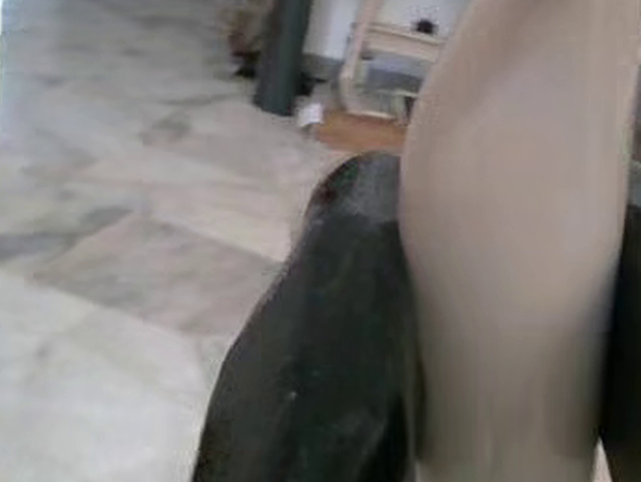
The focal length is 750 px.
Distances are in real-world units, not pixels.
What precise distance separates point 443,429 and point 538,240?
2.5 cm

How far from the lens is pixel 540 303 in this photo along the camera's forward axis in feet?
0.221

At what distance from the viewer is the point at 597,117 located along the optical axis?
6.1cm

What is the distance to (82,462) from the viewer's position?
3.325ft

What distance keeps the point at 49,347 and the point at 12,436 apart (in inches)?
6.98

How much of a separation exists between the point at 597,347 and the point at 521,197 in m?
0.019

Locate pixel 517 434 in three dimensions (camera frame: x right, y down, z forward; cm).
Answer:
(2.0, 2.0, 7.6)

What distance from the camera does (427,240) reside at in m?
0.069

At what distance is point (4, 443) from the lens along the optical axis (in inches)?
39.88

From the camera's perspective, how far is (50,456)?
101.2 centimetres

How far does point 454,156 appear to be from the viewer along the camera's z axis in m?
0.064

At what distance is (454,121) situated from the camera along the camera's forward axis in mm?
63

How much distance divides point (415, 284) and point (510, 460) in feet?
0.074

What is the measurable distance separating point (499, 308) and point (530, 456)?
0.020 metres

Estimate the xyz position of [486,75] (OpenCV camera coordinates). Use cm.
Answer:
(1.4, -1.4, 6.1)

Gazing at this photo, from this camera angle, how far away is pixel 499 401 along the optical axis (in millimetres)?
74

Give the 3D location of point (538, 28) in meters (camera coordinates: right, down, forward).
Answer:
(0.018, -0.017, 0.058)

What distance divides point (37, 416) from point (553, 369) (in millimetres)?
1089
